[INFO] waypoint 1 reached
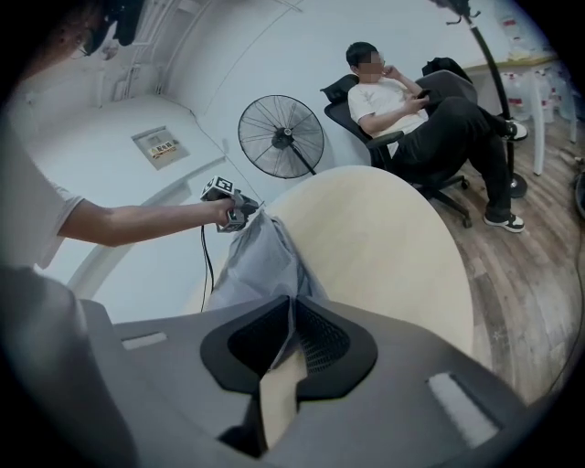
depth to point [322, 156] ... 1.4m
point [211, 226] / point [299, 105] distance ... 1.4m
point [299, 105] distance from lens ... 1.0m
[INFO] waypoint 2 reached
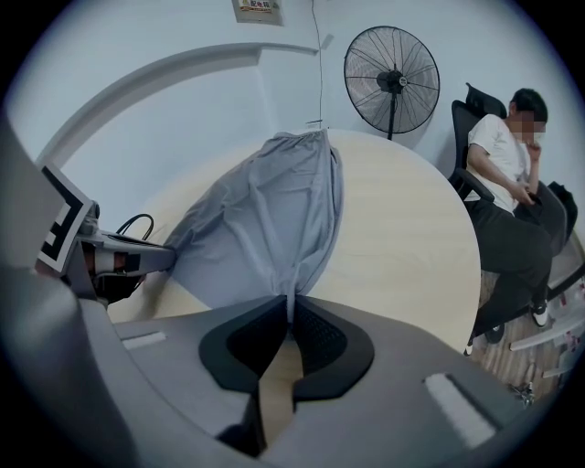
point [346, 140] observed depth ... 0.4m
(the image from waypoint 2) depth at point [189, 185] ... 0.4m
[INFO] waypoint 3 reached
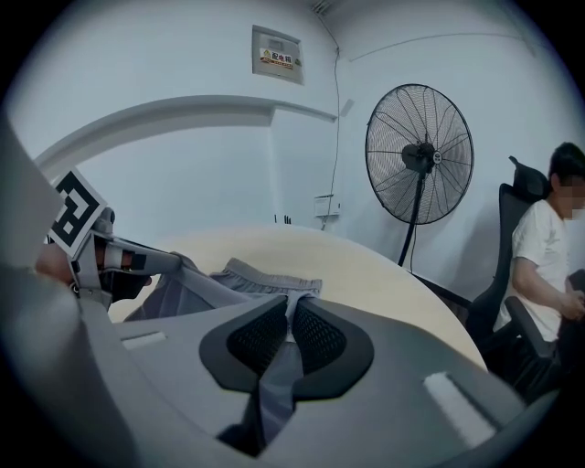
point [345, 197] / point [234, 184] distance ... 1.1m
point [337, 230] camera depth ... 1.6m
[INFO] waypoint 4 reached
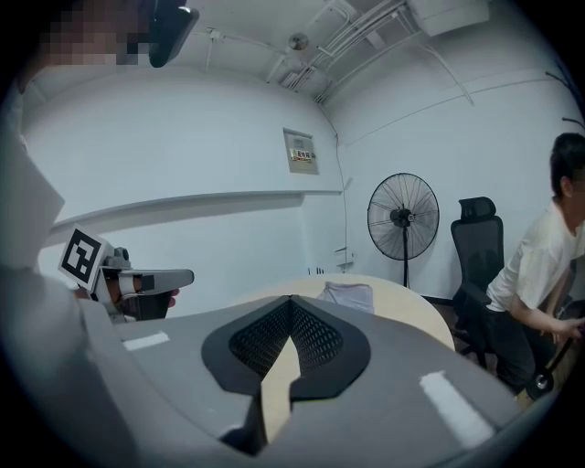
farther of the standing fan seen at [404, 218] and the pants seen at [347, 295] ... the standing fan
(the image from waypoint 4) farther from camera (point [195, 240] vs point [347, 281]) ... point [195, 240]
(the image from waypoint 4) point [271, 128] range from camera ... 1.3m
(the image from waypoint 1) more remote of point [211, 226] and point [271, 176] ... point [271, 176]
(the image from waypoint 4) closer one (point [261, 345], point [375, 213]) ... point [261, 345]
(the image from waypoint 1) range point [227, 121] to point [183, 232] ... 1.4m
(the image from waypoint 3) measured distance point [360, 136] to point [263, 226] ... 1.2m
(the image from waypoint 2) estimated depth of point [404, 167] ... 0.2m
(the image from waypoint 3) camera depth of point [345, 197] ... 1.4m
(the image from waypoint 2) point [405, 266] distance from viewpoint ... 0.1m
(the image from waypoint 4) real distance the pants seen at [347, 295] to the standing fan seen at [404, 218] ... 0.9m
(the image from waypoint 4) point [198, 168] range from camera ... 0.9m
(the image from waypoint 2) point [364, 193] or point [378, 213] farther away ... point [364, 193]
